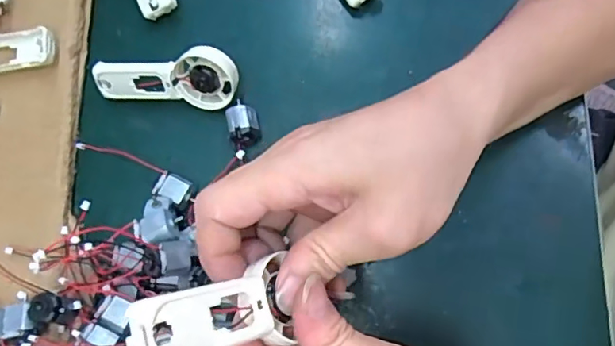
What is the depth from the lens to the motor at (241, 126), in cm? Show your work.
Opposite edges: (238, 102), (248, 148)
Actual size parallel to the image plane ≈ 3.1 cm
Size in pixels = sqrt((248 - 238)^2 + (148 - 102)^2) = 47 px
Focal length ≈ 530 px
Depth = focal length * actual size / size in pixels = 530 * 3.1 / 47 = 35.0 cm
